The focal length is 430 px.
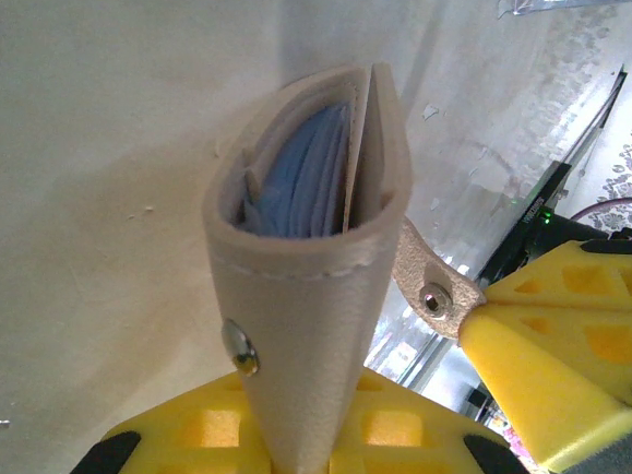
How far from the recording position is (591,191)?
681 millimetres

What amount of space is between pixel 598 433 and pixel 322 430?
0.066 metres

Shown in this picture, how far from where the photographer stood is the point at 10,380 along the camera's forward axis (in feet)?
0.210

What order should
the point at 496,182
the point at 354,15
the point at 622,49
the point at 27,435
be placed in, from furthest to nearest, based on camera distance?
the point at 622,49 > the point at 496,182 > the point at 354,15 > the point at 27,435

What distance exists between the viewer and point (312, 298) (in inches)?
1.74

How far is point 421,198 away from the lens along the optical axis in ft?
0.567

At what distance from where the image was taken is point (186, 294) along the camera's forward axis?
0.088 m

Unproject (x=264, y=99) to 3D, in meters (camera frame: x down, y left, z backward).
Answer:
(-0.026, 0.010, -0.082)

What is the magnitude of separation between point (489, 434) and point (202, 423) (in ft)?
0.149

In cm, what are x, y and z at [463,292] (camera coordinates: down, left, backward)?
(1.4, -3.8, -11.2)

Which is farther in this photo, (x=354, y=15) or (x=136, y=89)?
(x=354, y=15)

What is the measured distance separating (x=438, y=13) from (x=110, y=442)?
0.418 ft

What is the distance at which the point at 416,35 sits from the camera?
116 mm

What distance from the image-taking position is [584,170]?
0.668m

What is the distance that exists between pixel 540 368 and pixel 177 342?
8.1cm

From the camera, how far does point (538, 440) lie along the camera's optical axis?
102mm

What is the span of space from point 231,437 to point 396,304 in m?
0.145

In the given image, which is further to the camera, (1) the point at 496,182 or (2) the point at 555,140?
(2) the point at 555,140

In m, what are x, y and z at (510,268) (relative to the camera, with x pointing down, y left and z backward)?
(0.029, -0.182, -0.411)

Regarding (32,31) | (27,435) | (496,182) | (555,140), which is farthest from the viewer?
(555,140)

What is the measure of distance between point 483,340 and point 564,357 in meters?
0.019

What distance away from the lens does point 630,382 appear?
0.293 feet

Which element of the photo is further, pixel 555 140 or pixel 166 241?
pixel 555 140
